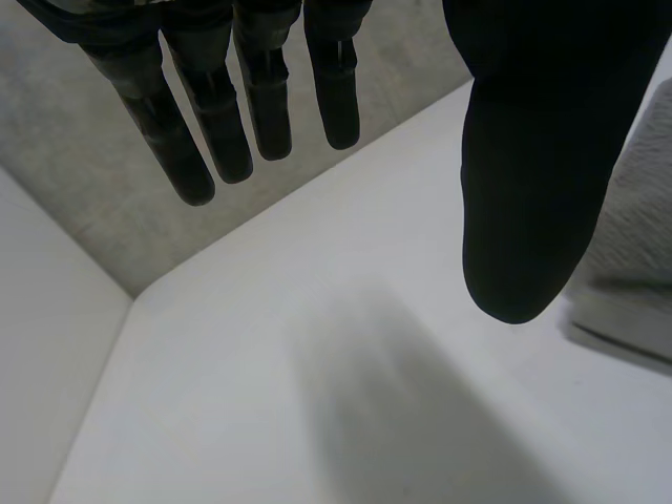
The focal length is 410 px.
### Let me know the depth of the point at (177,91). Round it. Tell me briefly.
From the viewpoint of this photo, the point at (177,91) is 62 centimeters away.

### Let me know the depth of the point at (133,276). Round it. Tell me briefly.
From the viewpoint of this photo, the point at (133,276) is 72 centimeters away.

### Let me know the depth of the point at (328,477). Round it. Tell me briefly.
From the viewpoint of this photo, the point at (328,477) is 23 centimeters away.

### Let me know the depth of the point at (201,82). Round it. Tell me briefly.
From the viewpoint of this photo, the point at (201,82) is 11 centimeters away.

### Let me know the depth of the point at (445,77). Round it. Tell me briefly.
From the viewpoint of this photo, the point at (445,77) is 71 centimeters away.

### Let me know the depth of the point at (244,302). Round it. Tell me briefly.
From the viewpoint of this photo, the point at (244,302) is 47 centimeters away.

